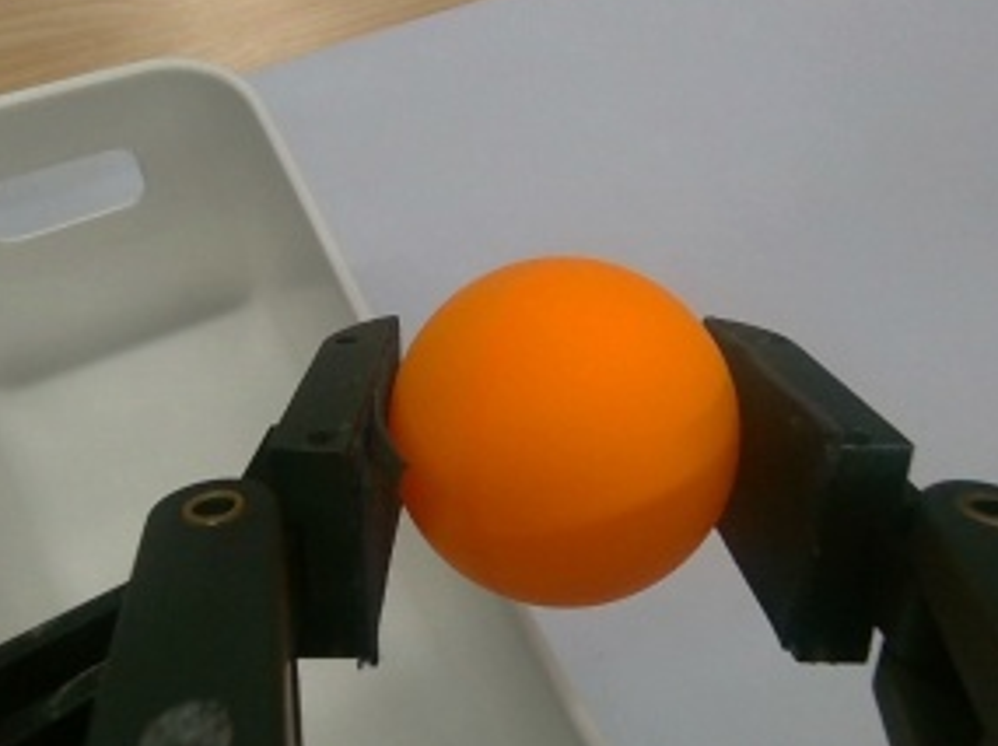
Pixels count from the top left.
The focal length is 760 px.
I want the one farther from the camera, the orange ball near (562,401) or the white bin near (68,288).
the white bin
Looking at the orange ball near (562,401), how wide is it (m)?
0.041 meters
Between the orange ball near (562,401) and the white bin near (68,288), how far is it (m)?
0.184 meters
